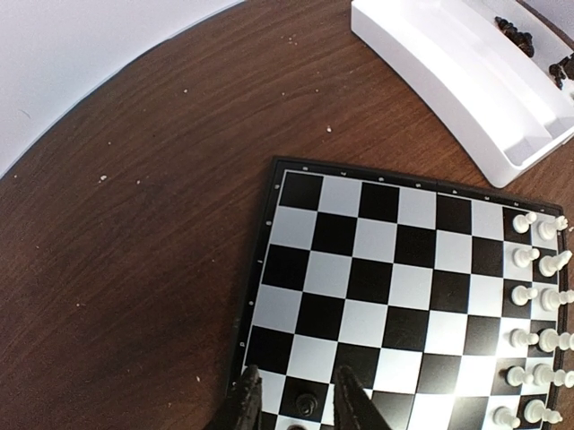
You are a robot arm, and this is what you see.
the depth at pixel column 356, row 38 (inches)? 12.6
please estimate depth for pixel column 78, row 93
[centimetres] 35.8
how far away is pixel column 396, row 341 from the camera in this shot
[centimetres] 19.7
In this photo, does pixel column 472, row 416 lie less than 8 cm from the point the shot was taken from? no
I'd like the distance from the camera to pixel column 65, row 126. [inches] 13.2
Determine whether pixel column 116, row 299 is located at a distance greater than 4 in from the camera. yes
